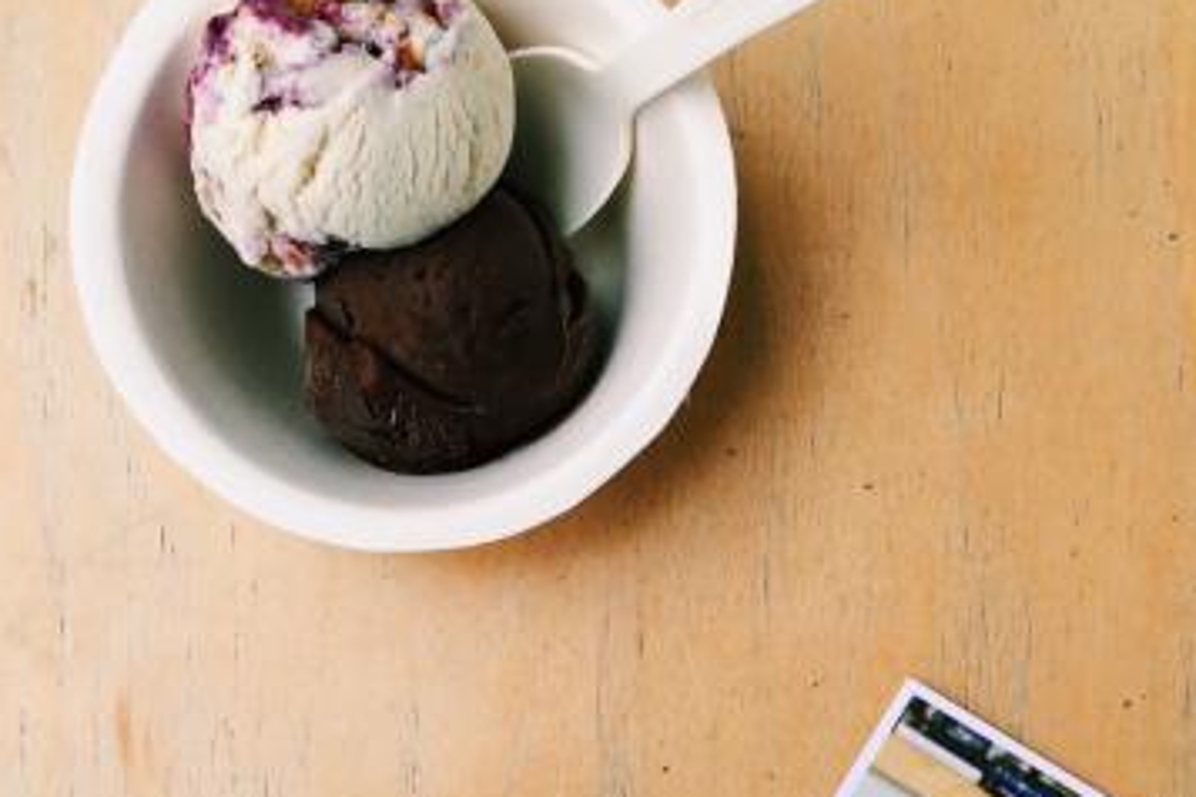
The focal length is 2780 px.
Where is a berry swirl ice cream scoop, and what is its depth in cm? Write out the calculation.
Pixel: (346, 112)
Endpoints: (199, 202), (487, 21)
Size in pixels = √((487 - 199)² + (202 - 21)²) = 340 px
True size ≈ 6.0 cm
Distance = focal length · true size / size in pixels = 2780 · 6.0 / 340 = 49.1 cm
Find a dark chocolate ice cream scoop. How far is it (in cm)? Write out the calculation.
Pixel: (453, 343)
Endpoints: (313, 413), (577, 276)
Size in pixels = √((577 - 313)² + (413 - 276)²) = 297 px
True size ≈ 5.5 cm
Distance = focal length · true size / size in pixels = 2780 · 5.5 / 297 = 51.5 cm
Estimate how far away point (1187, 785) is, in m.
0.580
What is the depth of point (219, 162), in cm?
49.1
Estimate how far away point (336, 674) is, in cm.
56.7
